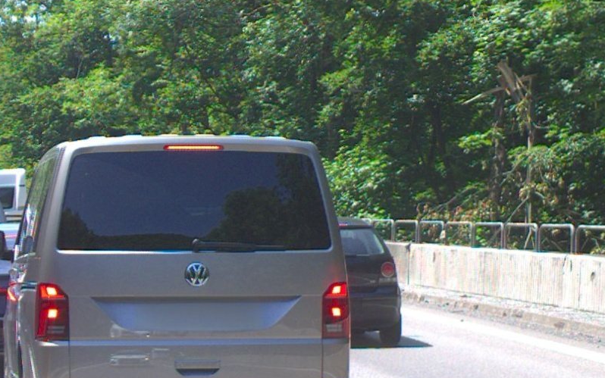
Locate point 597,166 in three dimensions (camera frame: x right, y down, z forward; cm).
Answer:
(635, -48, 5634)

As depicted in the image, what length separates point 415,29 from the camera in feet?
206

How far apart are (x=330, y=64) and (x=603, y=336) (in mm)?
49708

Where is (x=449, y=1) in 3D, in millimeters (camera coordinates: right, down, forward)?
(3211, -4091, 57460)

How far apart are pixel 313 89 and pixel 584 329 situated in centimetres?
4513

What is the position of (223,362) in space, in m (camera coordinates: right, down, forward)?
(-0.42, 0.92, 13.84)

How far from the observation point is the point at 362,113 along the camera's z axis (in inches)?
3040

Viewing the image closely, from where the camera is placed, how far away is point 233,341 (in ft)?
45.4

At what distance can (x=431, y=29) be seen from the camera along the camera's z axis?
64.4m

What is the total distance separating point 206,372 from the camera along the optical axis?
45.4 feet

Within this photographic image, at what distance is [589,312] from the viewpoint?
32.7 metres

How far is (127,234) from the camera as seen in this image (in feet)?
45.3

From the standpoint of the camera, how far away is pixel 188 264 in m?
13.9

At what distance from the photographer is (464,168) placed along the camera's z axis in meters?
65.8
